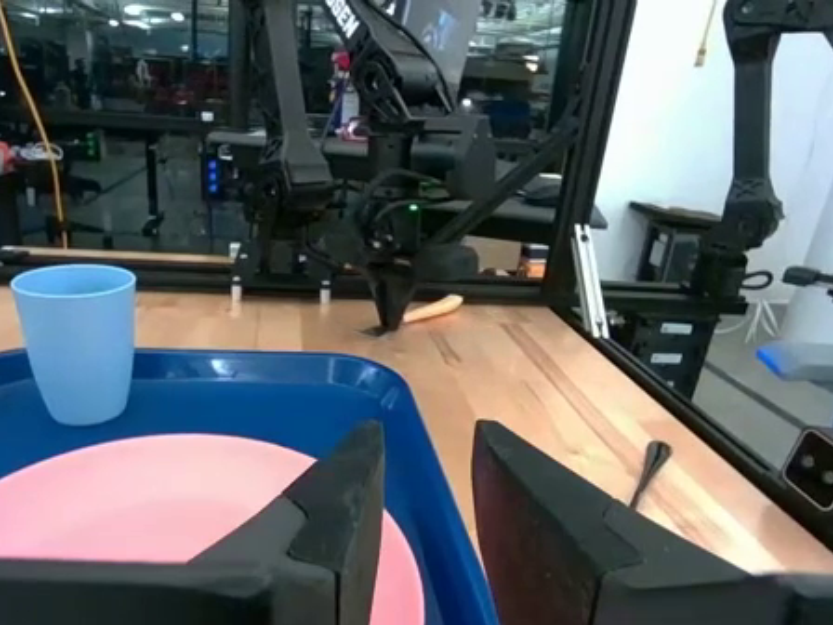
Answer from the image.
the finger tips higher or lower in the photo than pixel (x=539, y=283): lower
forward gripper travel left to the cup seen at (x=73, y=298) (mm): 286
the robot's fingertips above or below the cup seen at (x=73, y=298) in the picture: below
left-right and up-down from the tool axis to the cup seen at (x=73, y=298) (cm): 20.8 to the left, 5.5 down
